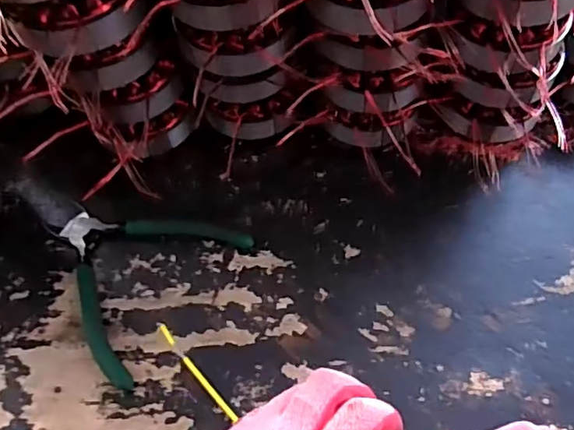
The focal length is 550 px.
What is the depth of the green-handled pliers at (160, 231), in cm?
40.3
